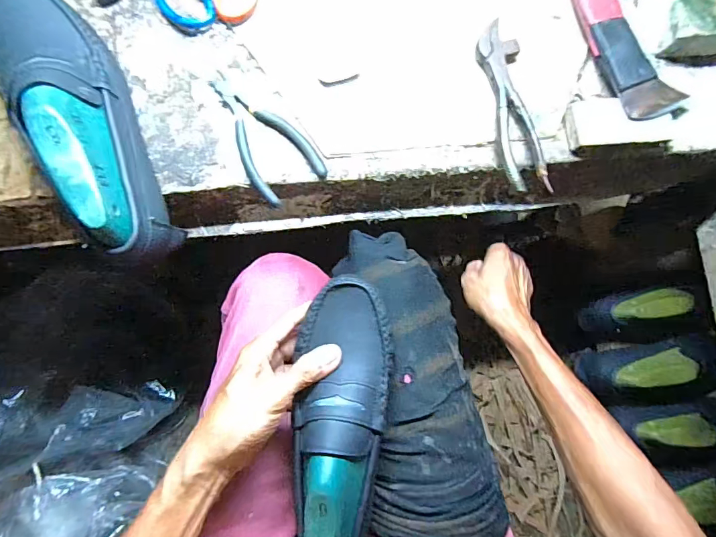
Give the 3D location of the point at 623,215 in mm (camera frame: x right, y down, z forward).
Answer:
(460, -92, 712)

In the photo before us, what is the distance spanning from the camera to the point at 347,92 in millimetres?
435

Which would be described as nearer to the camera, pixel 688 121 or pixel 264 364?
pixel 264 364

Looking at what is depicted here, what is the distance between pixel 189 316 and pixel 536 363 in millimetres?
757

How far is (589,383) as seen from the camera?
0.740 meters

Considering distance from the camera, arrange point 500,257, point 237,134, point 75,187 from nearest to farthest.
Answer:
point 75,187, point 237,134, point 500,257

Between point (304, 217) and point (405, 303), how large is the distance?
5.91 inches

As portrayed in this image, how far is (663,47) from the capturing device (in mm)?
439

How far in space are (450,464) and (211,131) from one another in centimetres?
40.7

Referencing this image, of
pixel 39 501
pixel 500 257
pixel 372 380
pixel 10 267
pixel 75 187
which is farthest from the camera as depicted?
pixel 10 267

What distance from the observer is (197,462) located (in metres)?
0.320

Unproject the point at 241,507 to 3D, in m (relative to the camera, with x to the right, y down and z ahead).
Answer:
(-0.114, 0.234, 0.401)

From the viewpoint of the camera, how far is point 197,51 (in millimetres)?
425

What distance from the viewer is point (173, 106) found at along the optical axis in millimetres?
415

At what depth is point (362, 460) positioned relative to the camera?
1.180 feet

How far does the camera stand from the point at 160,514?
309 millimetres

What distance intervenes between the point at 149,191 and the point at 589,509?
1.609ft

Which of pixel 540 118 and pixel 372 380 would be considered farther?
pixel 540 118

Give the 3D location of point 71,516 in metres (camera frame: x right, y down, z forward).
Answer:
(-0.409, 0.353, 0.582)

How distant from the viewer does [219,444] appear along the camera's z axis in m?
0.326

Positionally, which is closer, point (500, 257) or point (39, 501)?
point (500, 257)

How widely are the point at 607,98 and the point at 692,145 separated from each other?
110 millimetres

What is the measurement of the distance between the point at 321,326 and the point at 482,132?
0.261 metres
